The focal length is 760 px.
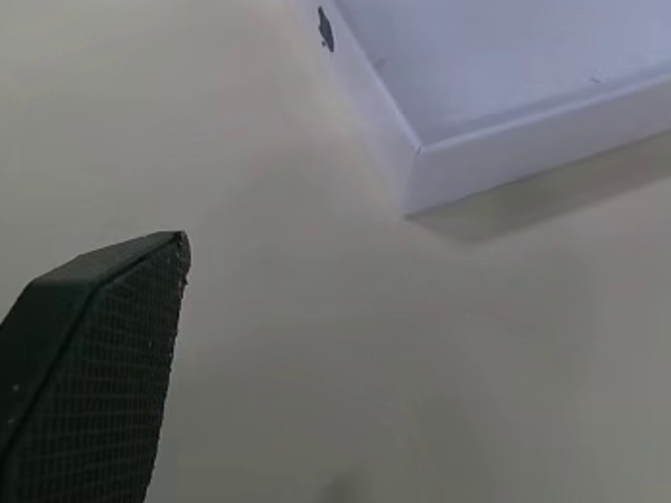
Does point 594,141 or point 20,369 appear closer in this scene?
point 20,369

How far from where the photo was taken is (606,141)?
0.585 ft

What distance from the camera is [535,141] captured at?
0.546 ft

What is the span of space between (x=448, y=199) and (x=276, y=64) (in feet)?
0.189

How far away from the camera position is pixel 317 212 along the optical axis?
0.170 metres

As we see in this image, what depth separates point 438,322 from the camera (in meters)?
0.157

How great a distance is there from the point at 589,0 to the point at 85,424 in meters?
0.189

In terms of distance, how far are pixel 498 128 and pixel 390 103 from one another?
0.93 inches

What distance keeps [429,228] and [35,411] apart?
0.379 feet

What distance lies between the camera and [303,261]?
163mm

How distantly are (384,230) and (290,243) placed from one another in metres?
0.021

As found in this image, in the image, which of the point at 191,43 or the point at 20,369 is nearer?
the point at 20,369

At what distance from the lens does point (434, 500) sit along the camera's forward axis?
0.454 ft

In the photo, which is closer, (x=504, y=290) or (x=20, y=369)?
(x=20, y=369)

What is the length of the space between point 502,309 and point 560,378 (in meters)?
0.019

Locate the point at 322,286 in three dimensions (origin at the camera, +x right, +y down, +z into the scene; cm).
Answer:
(-0.2, 0.7, 16.0)

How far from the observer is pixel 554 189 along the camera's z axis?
175mm

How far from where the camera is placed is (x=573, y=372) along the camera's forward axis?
0.150m

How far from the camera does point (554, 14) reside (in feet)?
0.673

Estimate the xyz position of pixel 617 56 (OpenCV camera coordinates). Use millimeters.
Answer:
(76, -53, 198)

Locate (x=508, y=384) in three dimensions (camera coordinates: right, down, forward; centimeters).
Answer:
(3.4, 2.6, 15.0)
